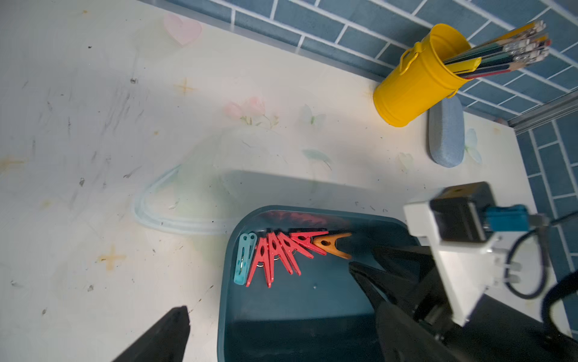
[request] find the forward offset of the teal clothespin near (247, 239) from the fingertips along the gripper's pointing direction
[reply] 4.7 inches ahead.
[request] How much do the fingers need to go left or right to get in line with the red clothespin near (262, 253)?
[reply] It's 1.0 inches to the left.
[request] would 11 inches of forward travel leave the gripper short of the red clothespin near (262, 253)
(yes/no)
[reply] no
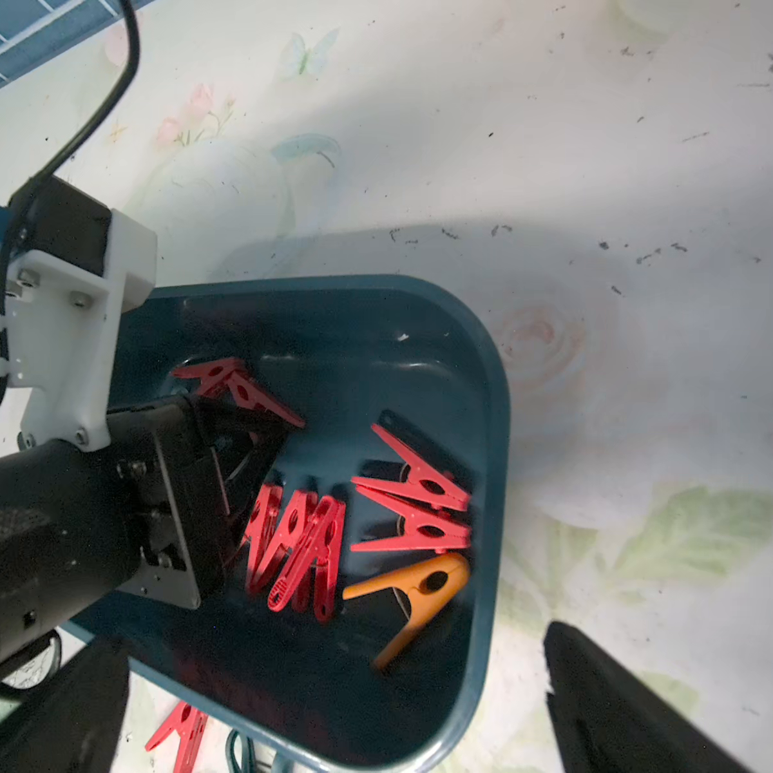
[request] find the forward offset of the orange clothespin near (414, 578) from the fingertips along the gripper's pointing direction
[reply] 3.1 inches ahead.
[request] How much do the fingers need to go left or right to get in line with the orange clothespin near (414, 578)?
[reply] It's 1.6 inches to the right.
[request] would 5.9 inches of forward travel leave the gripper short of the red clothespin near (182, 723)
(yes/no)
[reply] no
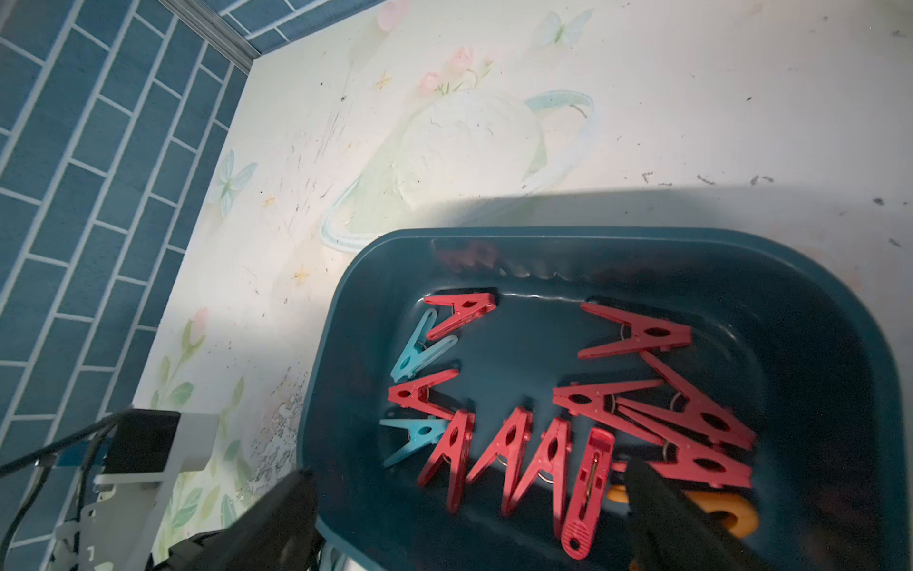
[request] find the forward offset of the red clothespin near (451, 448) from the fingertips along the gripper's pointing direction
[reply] 3.2 inches ahead.
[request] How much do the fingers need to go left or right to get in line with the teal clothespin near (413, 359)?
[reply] It's 1.4 inches to the left.
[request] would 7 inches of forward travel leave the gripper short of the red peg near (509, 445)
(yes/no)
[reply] no
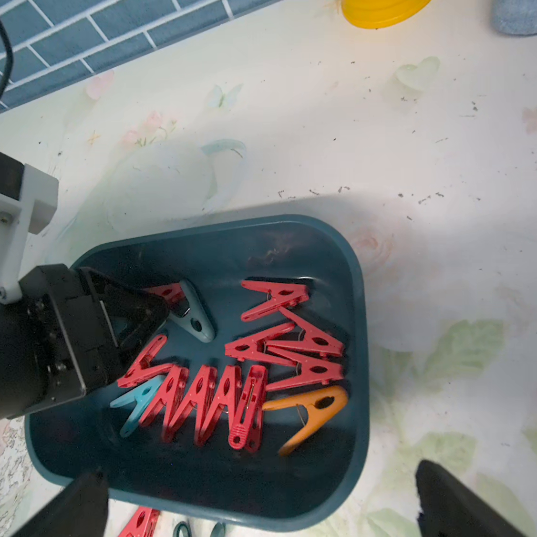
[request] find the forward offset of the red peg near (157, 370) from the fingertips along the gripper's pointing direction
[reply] 6.2 inches ahead.
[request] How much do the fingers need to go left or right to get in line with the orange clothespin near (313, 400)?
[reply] It's 1.6 inches to the right.
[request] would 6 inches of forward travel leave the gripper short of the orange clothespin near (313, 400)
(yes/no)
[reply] no
